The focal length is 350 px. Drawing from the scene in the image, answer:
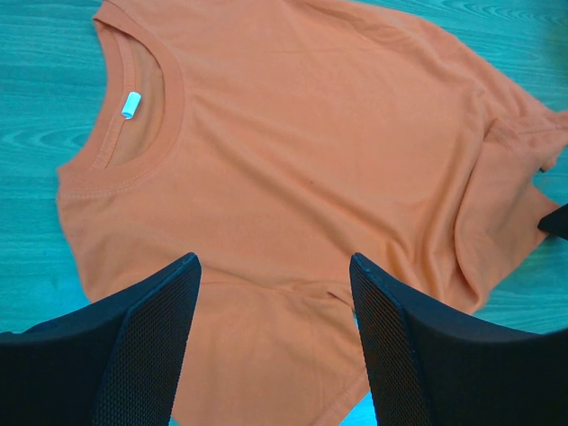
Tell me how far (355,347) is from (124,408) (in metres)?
0.266

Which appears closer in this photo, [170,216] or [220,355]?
[220,355]

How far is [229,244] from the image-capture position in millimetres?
324

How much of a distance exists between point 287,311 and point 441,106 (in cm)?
31.0

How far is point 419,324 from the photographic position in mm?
75

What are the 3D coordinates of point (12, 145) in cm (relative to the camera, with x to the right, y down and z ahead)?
(-24.3, -6.0, 31.5)

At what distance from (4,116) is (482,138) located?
1.667 ft

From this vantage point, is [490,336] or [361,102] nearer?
[490,336]

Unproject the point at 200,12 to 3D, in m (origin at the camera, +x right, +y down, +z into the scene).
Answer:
(-0.095, -0.228, 0.400)

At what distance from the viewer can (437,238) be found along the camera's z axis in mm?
360

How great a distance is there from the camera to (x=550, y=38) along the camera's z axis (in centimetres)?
50.9

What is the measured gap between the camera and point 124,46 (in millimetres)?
368

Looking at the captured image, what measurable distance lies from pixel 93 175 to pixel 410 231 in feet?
1.025

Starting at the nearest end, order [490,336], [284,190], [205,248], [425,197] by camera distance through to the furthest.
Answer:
[490,336], [205,248], [284,190], [425,197]

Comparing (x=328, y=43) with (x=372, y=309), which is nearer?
(x=372, y=309)

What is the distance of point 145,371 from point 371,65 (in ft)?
1.392

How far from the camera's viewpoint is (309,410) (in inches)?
11.53

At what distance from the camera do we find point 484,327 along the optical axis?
0.238 feet

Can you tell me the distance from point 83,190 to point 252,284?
173 mm

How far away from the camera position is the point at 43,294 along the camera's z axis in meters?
0.283

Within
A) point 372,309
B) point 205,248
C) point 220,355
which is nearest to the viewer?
point 372,309

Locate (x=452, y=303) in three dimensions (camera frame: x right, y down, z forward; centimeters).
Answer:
(16.8, 9.1, 34.6)

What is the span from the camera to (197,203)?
330 millimetres
